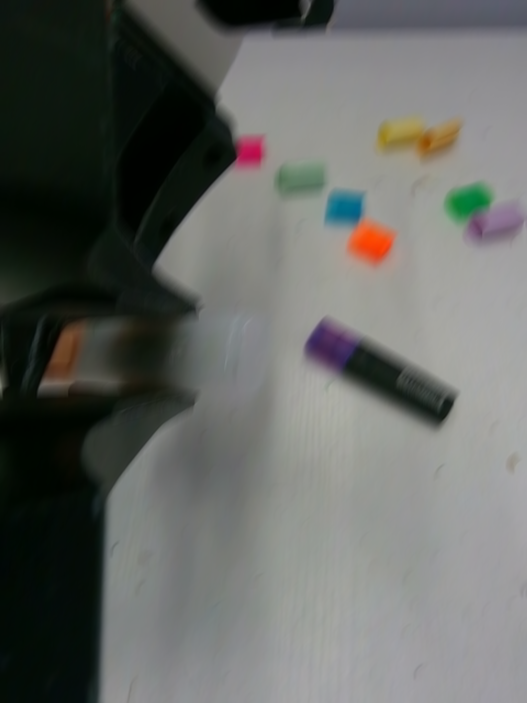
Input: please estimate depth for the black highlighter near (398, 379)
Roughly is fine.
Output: about 11 inches
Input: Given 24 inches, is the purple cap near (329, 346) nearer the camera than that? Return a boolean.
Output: true
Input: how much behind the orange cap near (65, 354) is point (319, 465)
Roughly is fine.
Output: about 5 inches
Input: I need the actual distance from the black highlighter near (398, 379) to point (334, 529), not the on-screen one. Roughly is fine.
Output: about 4 inches
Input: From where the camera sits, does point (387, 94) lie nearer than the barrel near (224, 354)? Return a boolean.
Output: false
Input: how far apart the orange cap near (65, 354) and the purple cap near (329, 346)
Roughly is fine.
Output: about 8 inches
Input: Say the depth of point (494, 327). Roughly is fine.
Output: about 13 inches
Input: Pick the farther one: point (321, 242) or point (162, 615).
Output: point (321, 242)
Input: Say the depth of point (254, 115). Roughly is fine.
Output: about 19 inches
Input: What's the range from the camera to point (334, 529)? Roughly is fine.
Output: about 10 inches
